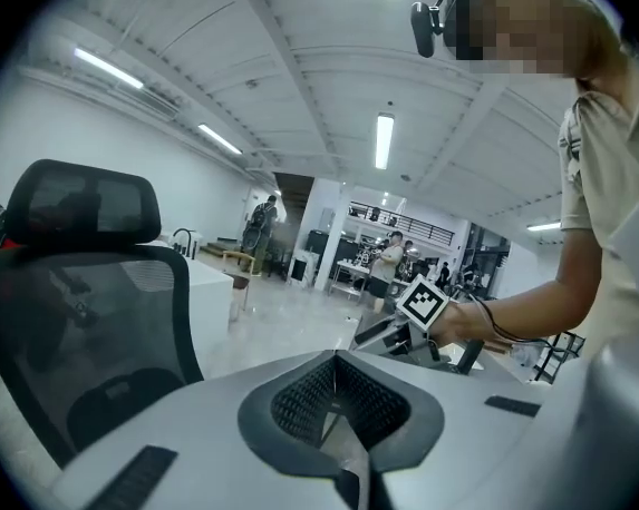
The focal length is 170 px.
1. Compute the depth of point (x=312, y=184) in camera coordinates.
4.24 metres
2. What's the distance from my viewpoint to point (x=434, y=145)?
1.90 metres
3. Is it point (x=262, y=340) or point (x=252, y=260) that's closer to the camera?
Point (x=262, y=340)
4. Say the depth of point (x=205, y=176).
3.85 metres
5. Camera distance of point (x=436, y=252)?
4.09 metres
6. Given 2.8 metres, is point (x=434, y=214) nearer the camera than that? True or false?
False
